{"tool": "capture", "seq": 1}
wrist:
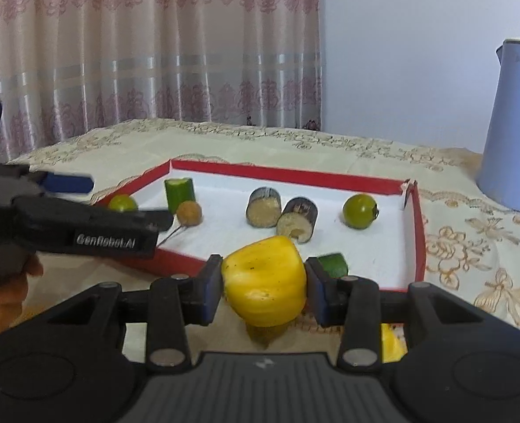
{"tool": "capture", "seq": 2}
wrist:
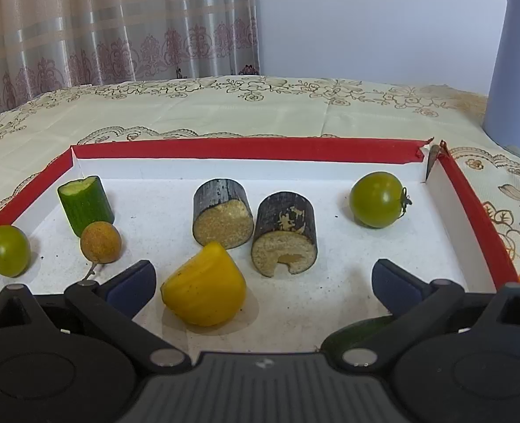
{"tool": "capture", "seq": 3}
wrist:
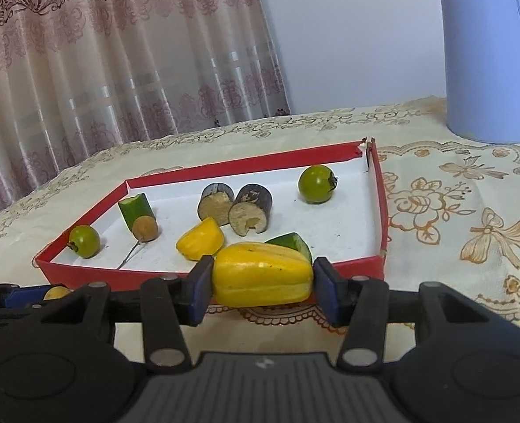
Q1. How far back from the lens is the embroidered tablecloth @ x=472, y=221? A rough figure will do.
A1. The embroidered tablecloth @ x=472, y=221 sits about 0.22 meters away.

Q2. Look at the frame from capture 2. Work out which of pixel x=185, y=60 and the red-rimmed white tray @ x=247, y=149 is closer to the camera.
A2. The red-rimmed white tray @ x=247, y=149 is closest.

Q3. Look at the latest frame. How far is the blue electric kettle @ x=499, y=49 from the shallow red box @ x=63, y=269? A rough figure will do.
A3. Roughly 0.52 meters in a straight line.

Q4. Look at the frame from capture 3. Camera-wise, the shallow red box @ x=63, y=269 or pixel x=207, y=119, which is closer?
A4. The shallow red box @ x=63, y=269 is nearer the lens.

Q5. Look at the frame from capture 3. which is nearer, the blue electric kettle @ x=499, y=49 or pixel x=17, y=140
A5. The blue electric kettle @ x=499, y=49, by the look of it.

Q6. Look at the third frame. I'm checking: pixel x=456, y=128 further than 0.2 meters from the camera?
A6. yes

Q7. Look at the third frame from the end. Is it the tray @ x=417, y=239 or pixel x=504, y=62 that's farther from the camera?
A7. It would be pixel x=504, y=62.

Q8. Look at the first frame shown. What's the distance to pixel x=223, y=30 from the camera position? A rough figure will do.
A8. The camera is 1.04 meters from pixel x=223, y=30.

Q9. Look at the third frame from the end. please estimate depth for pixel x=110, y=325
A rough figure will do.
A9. Estimated at 0.07 meters.

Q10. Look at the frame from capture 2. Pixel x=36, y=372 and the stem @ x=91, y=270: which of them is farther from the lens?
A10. The stem @ x=91, y=270 lies farther out.

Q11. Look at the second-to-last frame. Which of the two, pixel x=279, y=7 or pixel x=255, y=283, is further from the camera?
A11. Pixel x=279, y=7 is deeper.

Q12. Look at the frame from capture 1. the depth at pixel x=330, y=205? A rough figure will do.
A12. Somewhere near 0.37 meters.

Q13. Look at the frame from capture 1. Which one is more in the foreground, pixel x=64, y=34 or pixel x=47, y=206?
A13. Pixel x=47, y=206 is in front.

